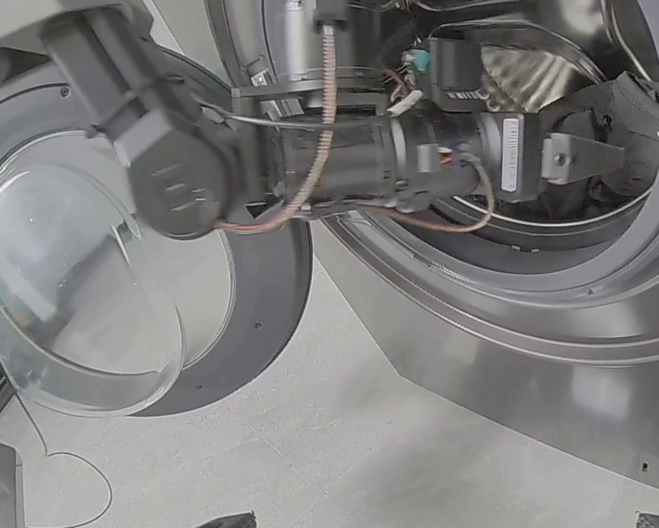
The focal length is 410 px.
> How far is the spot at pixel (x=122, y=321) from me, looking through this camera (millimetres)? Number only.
467
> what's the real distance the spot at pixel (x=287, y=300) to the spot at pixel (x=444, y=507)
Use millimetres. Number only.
353
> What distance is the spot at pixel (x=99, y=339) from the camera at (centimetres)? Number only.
48.4
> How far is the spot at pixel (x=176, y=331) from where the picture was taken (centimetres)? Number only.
37.7
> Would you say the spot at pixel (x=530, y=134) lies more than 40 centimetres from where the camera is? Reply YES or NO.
NO.
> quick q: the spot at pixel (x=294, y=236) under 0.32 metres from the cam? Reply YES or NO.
NO.
